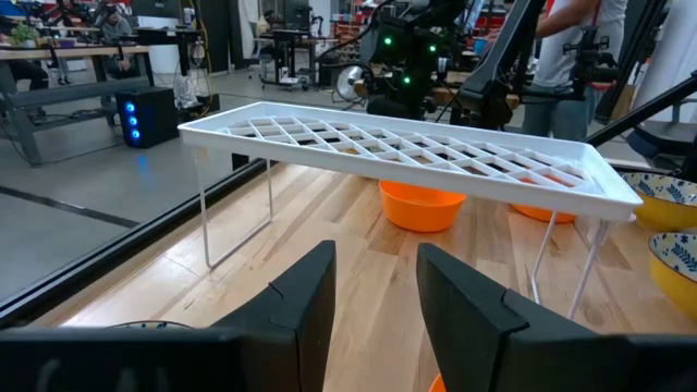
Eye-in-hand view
Q: For alignment with the white rack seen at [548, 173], is a left correction of the hand required? True or false?
A: False.
Q: Is 0.2 m more than the distance from the fingertips to the plain orange bowl seen at [422, 208]? True or false?
A: False.
Q: If the gripper moves 0.25 m in the direction it points, is it still short of the white rack, or not? True or false?
A: False.
